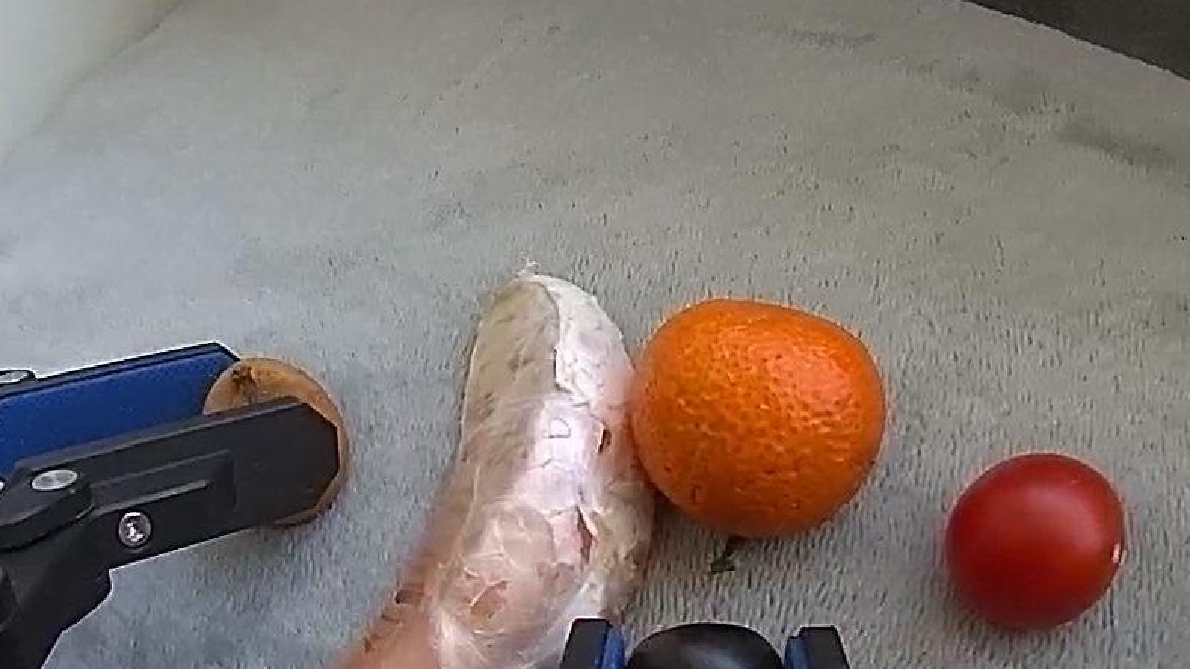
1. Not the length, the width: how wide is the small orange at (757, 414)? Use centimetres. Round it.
4 centimetres.
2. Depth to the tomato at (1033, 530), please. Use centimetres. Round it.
12 centimetres.
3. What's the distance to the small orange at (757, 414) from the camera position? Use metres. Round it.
0.12 metres.
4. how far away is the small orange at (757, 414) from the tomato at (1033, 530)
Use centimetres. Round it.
4 centimetres.
